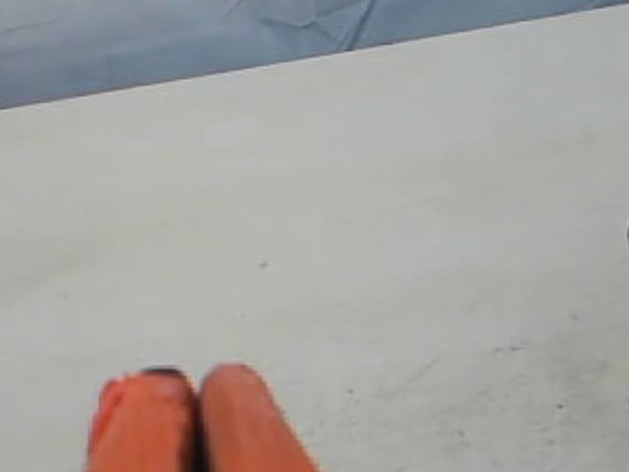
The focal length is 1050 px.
Depth estimate for point (86, 314), please. Measure in meters. A rough figure will do. Tell me briefly.
0.46 meters or so.

Does point (207, 43) or point (539, 346) sit farther from the camera? Answer in a sentence.
I think point (207, 43).

How far off is point (572, 142) from whoever took this picture? Measure in meters. A rough figure will do. Tell me briefly.
Approximately 0.57 meters.

I want to know how far point (413, 5) is from the camera. Measure in meters. A rough figure will do. Tell me briefly.
Depth: 0.74 meters.

I need to know: is point (402, 279) nearer the camera than point (361, 172) is? Write 1 for yes and 0 for no.
1

How much distance lies between point (539, 346) and point (572, 142), point to point? Measure in meters. A rough figure will do. Answer in a sentence.
I get 0.18 meters.

Q: distance between point (207, 43) and point (361, 172)? Measure in meters. A rough figure will do. Tell me briefly.
Looks like 0.21 meters.

